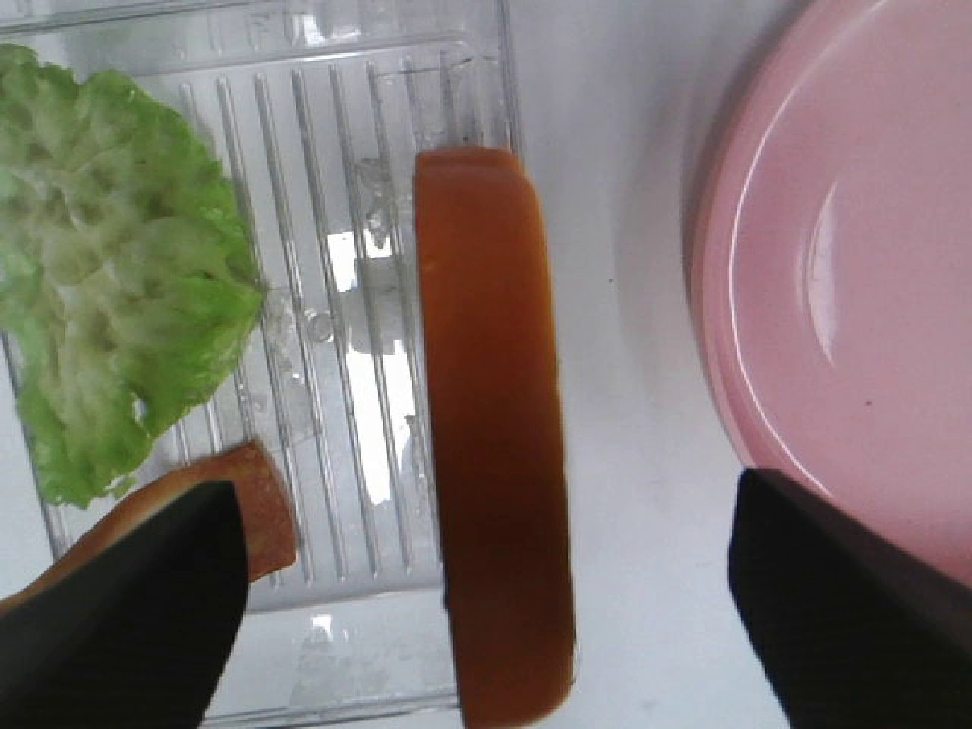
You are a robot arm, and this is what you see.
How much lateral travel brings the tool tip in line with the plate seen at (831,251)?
Right by 11.0 centimeters.

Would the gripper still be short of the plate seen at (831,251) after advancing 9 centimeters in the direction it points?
Yep.

